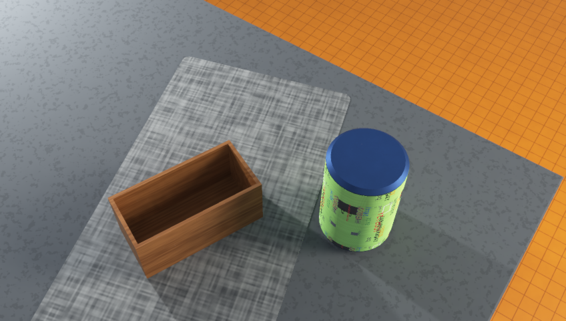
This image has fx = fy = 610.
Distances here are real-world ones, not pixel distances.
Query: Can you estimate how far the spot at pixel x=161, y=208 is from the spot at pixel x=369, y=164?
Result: Around 22.4 centimetres
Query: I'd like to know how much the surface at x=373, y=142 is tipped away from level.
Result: Around 0°
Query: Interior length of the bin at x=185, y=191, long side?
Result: Around 12.2 centimetres
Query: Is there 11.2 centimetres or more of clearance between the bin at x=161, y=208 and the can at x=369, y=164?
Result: Nope
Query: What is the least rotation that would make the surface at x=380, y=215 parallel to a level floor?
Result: Around 90°
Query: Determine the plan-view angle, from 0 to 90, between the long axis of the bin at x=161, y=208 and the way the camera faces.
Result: Around 57°
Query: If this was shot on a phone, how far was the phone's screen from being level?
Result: Around 36°
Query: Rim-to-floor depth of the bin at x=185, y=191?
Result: Around 5.6 centimetres
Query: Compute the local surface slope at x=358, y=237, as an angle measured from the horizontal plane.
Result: Around 90°
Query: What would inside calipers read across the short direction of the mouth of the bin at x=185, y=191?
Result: Around 5.6 centimetres
